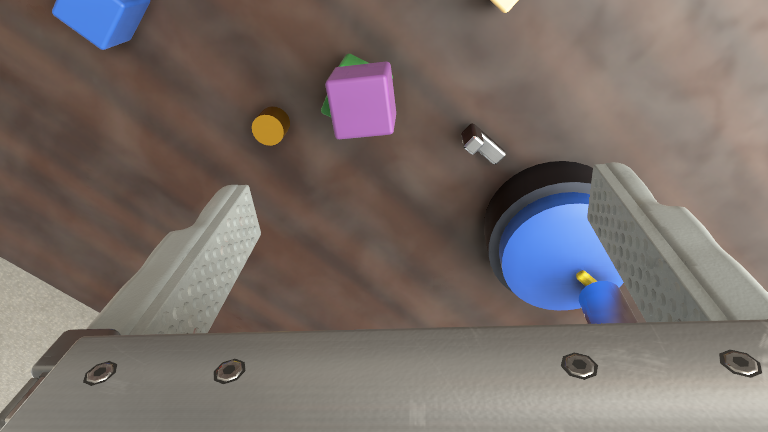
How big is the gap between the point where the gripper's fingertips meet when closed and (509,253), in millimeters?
125

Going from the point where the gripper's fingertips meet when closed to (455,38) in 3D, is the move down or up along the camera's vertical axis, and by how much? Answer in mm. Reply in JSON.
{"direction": "up", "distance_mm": 88}

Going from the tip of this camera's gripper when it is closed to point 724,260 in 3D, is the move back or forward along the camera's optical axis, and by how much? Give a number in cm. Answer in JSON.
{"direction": "back", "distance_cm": 5.9}

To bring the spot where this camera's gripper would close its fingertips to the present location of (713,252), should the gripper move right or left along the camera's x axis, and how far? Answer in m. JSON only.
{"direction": "right", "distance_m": 0.061}

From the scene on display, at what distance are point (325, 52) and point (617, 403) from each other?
0.786ft

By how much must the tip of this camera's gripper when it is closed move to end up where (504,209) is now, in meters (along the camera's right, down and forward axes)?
(0.057, 0.001, 0.112)

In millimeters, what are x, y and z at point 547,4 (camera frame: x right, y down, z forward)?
(82, -106, 245)

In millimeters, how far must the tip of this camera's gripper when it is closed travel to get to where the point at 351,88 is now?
78

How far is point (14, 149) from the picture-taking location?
0.308m

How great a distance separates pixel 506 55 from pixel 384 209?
0.380 feet

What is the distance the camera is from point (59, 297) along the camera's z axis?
139.5cm

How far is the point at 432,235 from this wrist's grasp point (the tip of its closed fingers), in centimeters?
15.7

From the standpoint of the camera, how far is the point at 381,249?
12.85 inches

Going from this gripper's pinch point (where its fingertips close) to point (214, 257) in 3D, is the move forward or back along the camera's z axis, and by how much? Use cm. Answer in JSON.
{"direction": "back", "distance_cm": 2.7}

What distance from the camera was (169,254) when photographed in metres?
0.128

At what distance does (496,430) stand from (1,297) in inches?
69.53

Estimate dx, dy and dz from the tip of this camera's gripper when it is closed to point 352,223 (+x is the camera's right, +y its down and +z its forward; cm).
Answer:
(-3.1, 1.0, 15.4)

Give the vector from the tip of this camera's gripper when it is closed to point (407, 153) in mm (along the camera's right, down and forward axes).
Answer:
(3, -32, 127)

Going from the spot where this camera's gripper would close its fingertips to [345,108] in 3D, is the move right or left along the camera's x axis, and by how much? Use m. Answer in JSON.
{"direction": "left", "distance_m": 0.028}

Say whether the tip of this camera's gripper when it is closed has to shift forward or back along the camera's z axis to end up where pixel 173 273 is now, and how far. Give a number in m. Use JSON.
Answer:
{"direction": "back", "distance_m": 0.042}
